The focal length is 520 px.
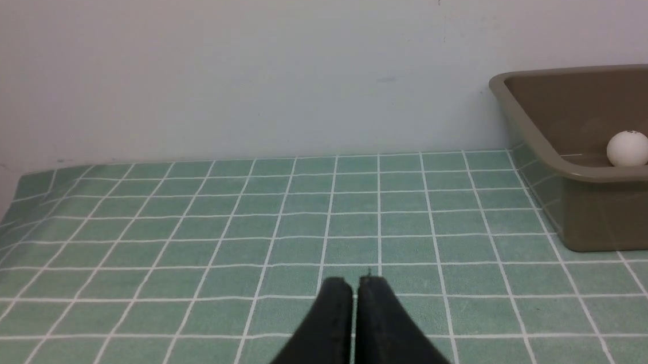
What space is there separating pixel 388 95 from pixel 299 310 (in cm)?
27.9

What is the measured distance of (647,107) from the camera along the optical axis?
0.541 m

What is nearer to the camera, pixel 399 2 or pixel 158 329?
pixel 158 329

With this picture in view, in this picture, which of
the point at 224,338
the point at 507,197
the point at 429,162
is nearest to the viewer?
the point at 224,338

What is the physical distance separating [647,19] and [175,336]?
1.755ft

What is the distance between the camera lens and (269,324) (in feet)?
1.244

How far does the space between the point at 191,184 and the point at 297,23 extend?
20.8 cm

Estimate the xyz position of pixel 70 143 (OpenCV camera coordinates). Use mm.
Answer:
(-296, -44, 620)

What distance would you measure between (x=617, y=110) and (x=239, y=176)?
41.6 centimetres

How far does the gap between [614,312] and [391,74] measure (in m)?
0.316

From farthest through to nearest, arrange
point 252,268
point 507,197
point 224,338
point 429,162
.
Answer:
point 429,162 > point 507,197 > point 252,268 > point 224,338

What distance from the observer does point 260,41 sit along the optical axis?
54.6 cm

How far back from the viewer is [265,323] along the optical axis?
14.98 inches

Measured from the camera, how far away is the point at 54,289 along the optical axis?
0.431 m

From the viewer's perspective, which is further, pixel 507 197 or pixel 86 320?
pixel 507 197

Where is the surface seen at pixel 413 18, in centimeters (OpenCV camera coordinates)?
(9.1, -16.7, 52.5)

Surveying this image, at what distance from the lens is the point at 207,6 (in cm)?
53.1

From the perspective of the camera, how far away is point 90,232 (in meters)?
0.504

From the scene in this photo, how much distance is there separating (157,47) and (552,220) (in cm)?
42.8

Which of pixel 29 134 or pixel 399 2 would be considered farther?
pixel 29 134

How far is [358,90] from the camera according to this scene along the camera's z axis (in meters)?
0.570

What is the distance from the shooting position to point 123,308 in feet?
1.330

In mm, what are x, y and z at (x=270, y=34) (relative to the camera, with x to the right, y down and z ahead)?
(-55, -154, 542)
